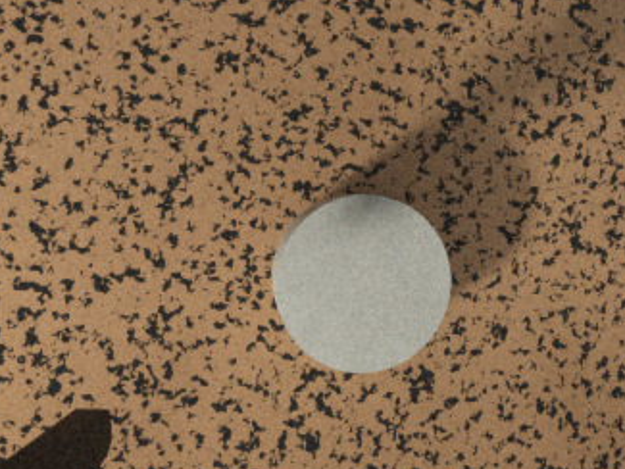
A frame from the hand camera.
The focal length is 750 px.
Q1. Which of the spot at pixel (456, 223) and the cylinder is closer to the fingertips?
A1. the cylinder

